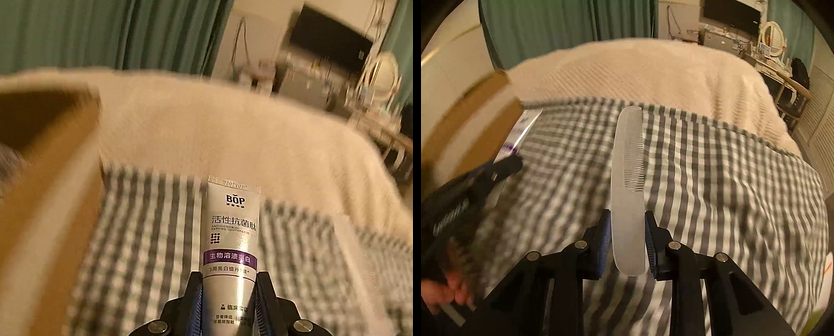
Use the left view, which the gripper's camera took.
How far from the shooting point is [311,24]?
1.71 m

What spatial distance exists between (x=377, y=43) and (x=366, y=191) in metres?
2.09

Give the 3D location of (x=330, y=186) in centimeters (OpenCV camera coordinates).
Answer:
(22.8, 2.8, 42.4)

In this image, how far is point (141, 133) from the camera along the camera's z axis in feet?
1.28

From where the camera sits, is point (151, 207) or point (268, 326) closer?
point (268, 326)

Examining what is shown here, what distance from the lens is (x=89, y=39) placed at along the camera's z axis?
1669mm

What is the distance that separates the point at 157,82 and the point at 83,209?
1.215ft

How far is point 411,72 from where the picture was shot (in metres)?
1.66

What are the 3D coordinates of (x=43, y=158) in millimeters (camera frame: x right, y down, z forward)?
(-95, -10, 124)

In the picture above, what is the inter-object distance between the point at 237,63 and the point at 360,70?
1.08 m

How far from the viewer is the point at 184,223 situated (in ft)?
0.91

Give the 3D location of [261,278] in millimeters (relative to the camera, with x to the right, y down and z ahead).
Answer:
(24, 49, 101)

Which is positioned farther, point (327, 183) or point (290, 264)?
point (327, 183)

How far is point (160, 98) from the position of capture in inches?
17.58

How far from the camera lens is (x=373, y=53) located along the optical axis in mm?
1714

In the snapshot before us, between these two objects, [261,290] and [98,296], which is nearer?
[261,290]

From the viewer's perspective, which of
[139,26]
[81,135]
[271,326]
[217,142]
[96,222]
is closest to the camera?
[271,326]

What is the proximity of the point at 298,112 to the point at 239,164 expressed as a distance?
252mm

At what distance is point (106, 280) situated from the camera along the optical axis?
0.647ft

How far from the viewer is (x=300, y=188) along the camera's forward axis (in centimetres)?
39.5

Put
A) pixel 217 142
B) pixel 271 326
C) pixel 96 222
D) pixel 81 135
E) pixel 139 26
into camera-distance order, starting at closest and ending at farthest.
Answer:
1. pixel 271 326
2. pixel 81 135
3. pixel 96 222
4. pixel 217 142
5. pixel 139 26

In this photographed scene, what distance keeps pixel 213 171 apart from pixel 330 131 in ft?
1.09

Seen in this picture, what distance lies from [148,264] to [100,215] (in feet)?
0.29
